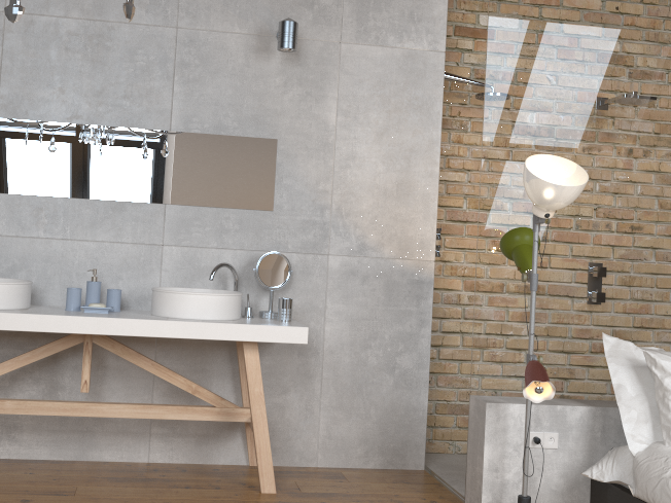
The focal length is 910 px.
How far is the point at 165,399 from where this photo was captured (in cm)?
465

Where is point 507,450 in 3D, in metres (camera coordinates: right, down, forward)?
(0.75, 0.87, 4.11)

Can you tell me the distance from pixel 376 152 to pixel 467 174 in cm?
78

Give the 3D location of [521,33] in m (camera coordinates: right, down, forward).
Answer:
(0.88, -1.03, 4.34)

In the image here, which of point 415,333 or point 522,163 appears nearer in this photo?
point 522,163

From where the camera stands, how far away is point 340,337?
482 centimetres

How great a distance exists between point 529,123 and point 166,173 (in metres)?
1.82

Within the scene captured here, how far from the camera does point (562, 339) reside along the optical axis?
4385 millimetres

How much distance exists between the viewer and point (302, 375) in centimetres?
478

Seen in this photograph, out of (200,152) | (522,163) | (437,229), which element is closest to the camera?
(522,163)

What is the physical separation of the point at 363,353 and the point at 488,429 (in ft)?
3.10

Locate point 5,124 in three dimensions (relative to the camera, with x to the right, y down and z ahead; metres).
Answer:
(-1.65, -0.63, 4.47)

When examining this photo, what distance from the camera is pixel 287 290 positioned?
477 centimetres

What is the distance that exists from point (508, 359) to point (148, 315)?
5.59ft

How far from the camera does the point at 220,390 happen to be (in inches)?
185

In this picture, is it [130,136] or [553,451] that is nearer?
[553,451]

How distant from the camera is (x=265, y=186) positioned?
4.73m

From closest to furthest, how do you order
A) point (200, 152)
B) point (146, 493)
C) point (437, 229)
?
point (146, 493) < point (200, 152) < point (437, 229)

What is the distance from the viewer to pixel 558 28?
172 inches

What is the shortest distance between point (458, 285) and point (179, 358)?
1714mm

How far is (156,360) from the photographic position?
15.2 ft

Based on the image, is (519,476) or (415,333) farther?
(415,333)

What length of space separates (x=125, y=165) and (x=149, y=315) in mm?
813
